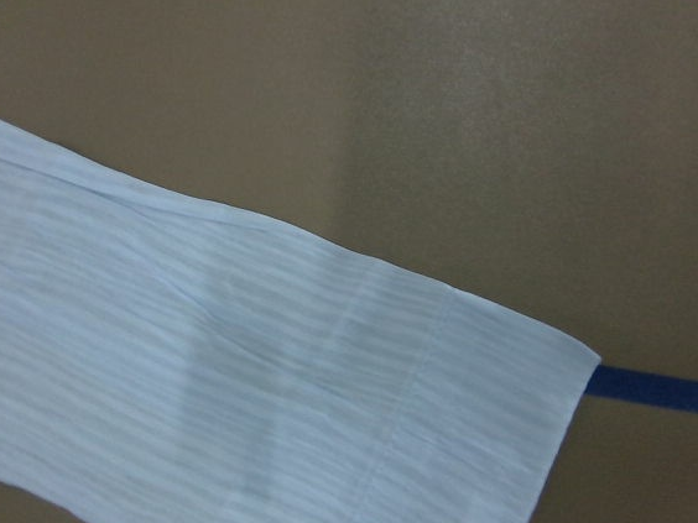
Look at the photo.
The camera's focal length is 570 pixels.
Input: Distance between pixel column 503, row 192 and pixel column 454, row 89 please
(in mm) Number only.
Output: 41
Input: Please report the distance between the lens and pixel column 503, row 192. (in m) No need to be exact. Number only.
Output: 0.20
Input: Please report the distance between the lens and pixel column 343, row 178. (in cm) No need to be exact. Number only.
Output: 20
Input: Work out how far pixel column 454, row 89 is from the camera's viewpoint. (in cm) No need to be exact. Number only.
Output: 20
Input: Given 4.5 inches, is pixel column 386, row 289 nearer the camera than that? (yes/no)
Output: no
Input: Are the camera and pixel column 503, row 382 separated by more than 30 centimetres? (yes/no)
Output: no
